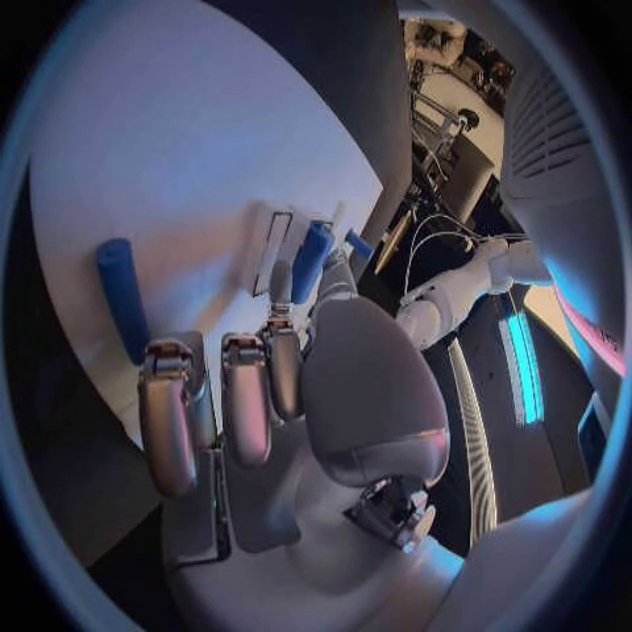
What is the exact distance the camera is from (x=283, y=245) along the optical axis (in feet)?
0.394

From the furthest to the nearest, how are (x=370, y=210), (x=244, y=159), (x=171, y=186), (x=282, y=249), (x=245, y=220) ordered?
1. (x=370, y=210)
2. (x=282, y=249)
3. (x=245, y=220)
4. (x=244, y=159)
5. (x=171, y=186)

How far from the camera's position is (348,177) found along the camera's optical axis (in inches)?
6.24

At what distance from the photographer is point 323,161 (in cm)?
11.6

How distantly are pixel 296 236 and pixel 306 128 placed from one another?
2.35 inches

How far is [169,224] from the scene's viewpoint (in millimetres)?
58

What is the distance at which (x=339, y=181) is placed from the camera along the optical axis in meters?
0.150

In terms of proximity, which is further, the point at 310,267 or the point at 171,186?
the point at 310,267

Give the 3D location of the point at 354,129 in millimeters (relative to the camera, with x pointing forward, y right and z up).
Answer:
(120, 38, 130)

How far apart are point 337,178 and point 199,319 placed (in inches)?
5.89

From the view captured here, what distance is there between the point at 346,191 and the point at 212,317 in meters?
0.167

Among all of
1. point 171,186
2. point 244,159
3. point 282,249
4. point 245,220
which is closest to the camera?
point 171,186

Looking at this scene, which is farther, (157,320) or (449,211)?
(449,211)

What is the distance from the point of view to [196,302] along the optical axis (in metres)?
0.095

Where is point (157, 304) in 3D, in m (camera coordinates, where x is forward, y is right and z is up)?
(0.071, -0.079, 0.005)

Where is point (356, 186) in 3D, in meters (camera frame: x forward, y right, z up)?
(0.184, 0.052, 0.122)

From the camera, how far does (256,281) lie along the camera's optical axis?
12.0 cm

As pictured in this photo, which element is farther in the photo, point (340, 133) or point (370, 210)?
point (370, 210)

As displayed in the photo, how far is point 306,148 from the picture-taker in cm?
9.5

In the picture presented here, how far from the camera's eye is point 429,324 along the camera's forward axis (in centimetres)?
30.3

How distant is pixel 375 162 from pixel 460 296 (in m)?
0.313

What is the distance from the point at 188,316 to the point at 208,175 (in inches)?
2.67

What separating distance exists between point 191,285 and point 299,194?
89 millimetres
